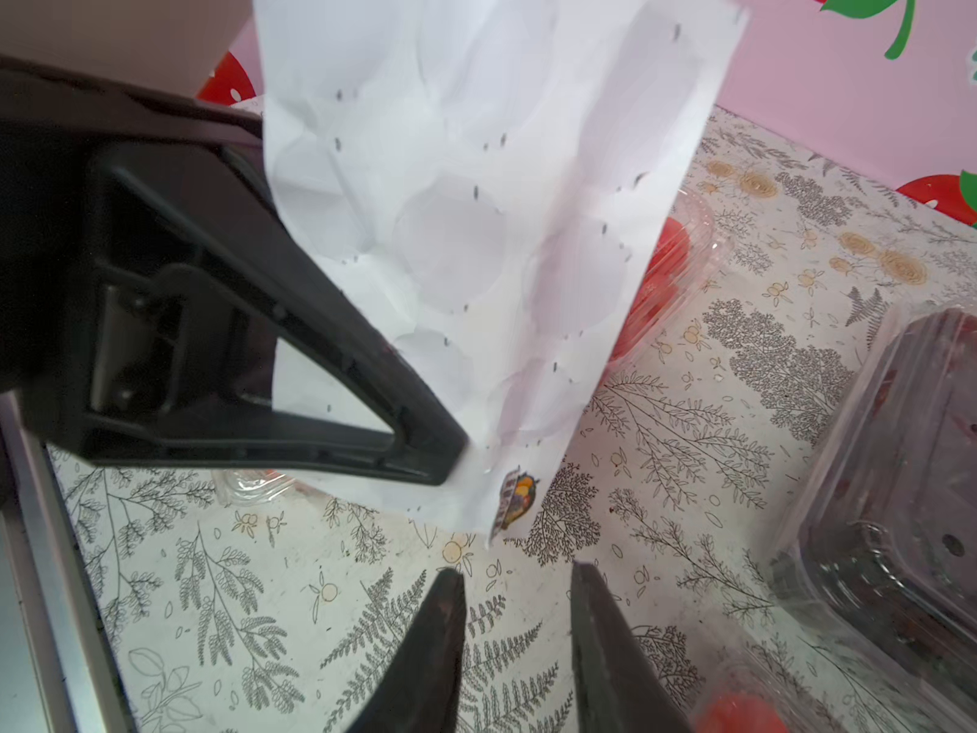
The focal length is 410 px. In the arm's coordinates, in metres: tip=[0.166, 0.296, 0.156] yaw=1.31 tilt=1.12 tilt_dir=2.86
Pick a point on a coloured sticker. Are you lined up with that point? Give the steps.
Coloured sticker: at (516, 496)
Spot straight below the gripper: (503, 649)
Gap right in the image ≈ -0.001 m
Gap up in the image ≈ 0.022 m
Image right, in the arm's axes = (cos(yaw), sin(yaw)) = (cos(1.31), sin(1.31)) = (0.258, 0.966)
Image up, in the arm's axes = (-sin(yaw), cos(yaw)) = (-0.966, 0.258)
Move = gap right × image right + gap up × image up = -0.001 × (0.258, 0.966) + 0.022 × (-0.966, 0.258) = (-0.022, 0.005) m
New position = tip + move = (0.166, 0.296) + (-0.022, 0.005) = (0.144, 0.301) m
Length of the move = √((-0.022)² + 0.005²) = 0.023 m
Lined up (within 0.02 m)? 0.023 ≥ 0.02, so no
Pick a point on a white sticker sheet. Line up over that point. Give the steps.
White sticker sheet: at (474, 223)
Spot straight below the gripper: (503, 649)
Gap right in the image ≈ -0.011 m
Gap up in the image ≈ 0.045 m
Image right, in the arm's axes = (cos(yaw), sin(yaw)) = (cos(1.31), sin(1.31)) = (0.258, 0.966)
Image up, in the arm's axes = (-sin(yaw), cos(yaw)) = (-0.966, 0.258)
Move = gap right × image right + gap up × image up = -0.011 × (0.258, 0.966) + 0.045 × (-0.966, 0.258) = (-0.046, 0.001) m
New position = tip + move = (0.166, 0.296) + (-0.046, 0.001) = (0.120, 0.297) m
Length of the move = √((-0.046)² + 0.001²) = 0.046 m
Lined up to begin with (within 0.02 m)? 0.046 ≥ 0.02, so no
